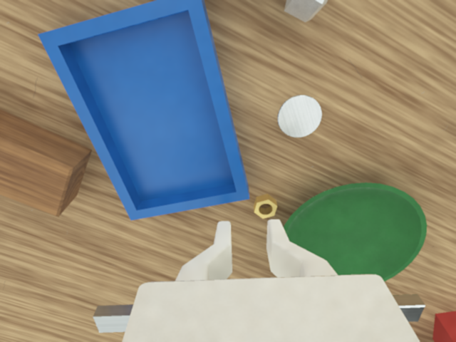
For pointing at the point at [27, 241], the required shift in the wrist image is down.
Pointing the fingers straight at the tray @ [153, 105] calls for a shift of five centimetres left and seven centimetres up.
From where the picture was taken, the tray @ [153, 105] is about fifteen centimetres away.
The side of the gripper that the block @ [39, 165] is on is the left.
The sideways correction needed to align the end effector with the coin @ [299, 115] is three centimetres right.
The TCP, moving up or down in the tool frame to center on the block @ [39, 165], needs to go four centimetres up.
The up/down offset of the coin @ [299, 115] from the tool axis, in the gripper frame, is six centimetres up.
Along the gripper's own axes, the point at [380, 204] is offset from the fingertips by eight centimetres right, one centimetre up and two centimetres forward.
